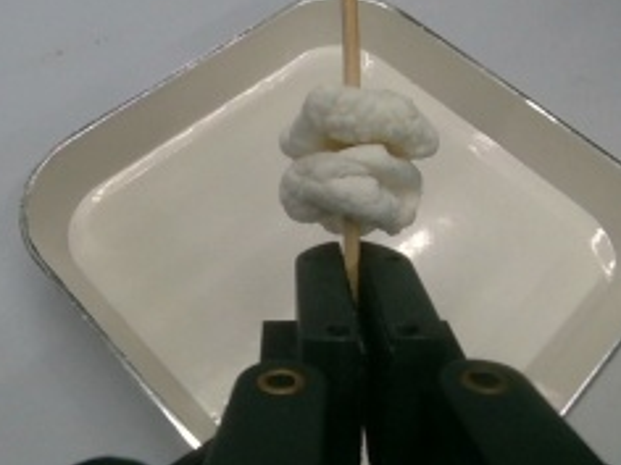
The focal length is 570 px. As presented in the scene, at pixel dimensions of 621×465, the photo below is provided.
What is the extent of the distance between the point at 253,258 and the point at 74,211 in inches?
2.24

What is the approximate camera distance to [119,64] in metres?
0.21

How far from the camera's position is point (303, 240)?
178mm

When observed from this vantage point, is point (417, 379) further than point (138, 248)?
No

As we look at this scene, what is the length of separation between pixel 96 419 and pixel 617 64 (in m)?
0.23

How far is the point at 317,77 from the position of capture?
0.21 metres

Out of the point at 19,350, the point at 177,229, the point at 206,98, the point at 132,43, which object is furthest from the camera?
the point at 132,43

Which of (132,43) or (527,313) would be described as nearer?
(527,313)

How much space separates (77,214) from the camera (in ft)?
0.57

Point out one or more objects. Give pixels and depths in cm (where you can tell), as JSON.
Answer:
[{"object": "thin wooden skewer", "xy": [348, 14]}, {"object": "white square dish", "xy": [161, 224], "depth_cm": 17.6}]

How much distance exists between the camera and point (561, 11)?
0.25 meters

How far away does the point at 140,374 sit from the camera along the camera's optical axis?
0.442ft

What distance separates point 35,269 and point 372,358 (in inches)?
4.91

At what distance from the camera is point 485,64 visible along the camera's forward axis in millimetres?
230

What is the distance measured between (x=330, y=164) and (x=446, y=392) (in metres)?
0.04

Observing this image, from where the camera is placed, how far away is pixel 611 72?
0.23 meters

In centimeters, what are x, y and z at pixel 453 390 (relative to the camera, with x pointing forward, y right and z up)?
(6.5, 1.6, -1.8)

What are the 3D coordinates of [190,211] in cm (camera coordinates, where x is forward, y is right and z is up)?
(17.9, -3.8, 0.7)
